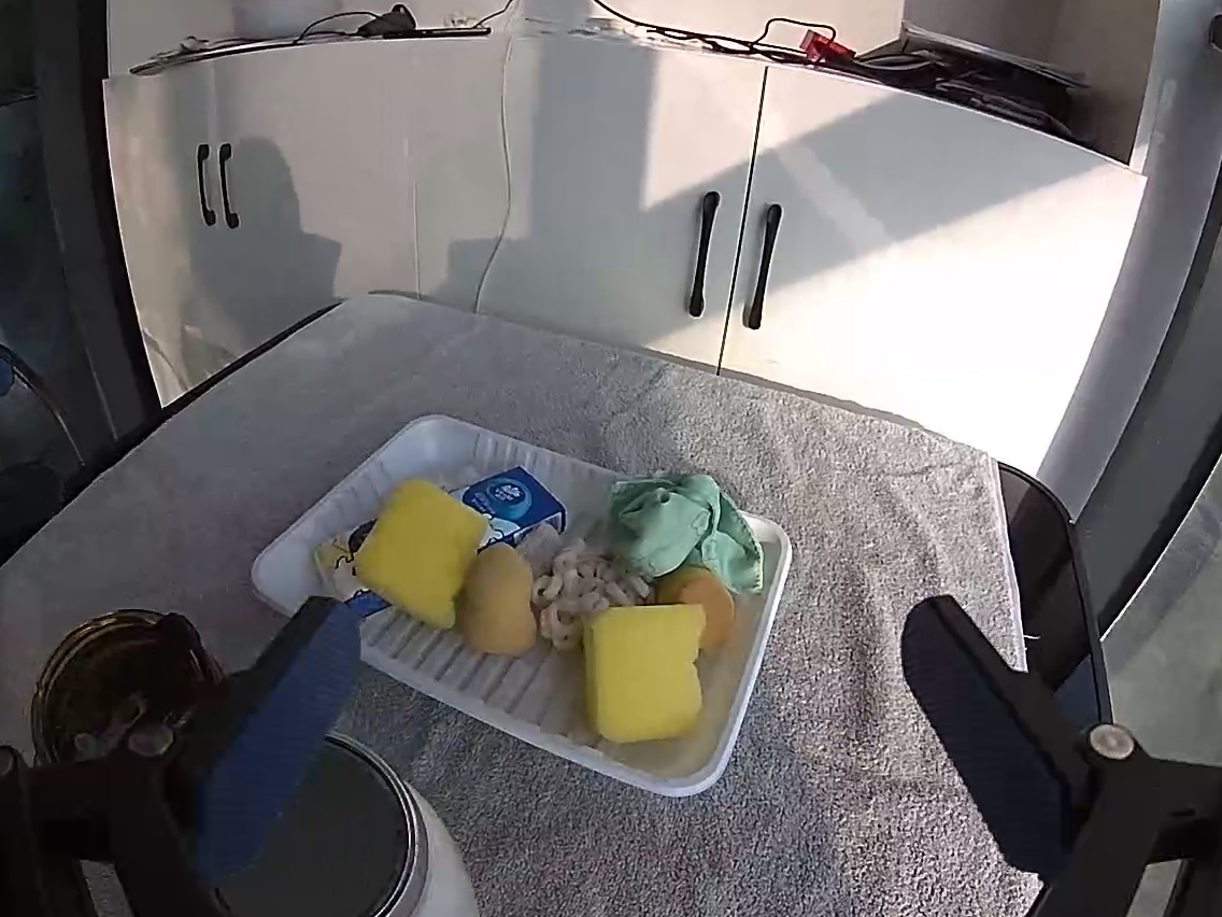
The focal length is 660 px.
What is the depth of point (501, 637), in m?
0.322
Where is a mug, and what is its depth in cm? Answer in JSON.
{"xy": [354, 901], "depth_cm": 12.8}
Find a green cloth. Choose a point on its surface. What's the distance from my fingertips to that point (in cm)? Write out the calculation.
Where the fingertips would meet: pixel (634, 594), depth ≈ 12.9 cm
Green cloth: pixel (665, 522), depth ≈ 33.8 cm
Forward = object depth - fingertip depth = 33.8 - 12.9 = 20.9 cm
Right of the fingertips ≈ 1.8 cm
Down from the fingertips ≈ 2.0 cm
Straight-line distance = sqrt(forward^2 + right^2 + down^2) = sqrt(20.9^2 + 1.8^2 + 2.0^2) = 21.1 cm
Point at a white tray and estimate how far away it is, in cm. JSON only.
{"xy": [533, 697], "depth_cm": 31.6}
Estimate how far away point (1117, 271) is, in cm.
50.2
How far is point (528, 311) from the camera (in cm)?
75.2
